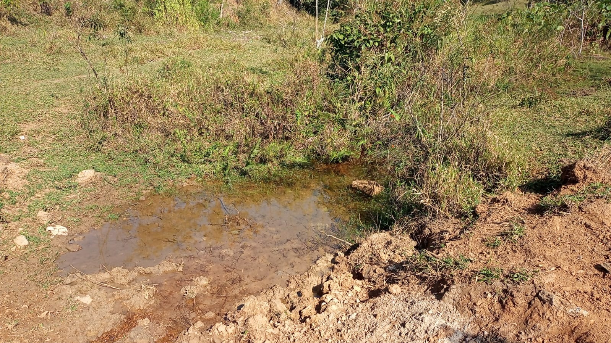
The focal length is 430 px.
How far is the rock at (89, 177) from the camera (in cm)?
482.8
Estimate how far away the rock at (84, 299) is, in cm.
325.4
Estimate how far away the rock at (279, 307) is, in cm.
317.0
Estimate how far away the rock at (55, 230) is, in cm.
399.8
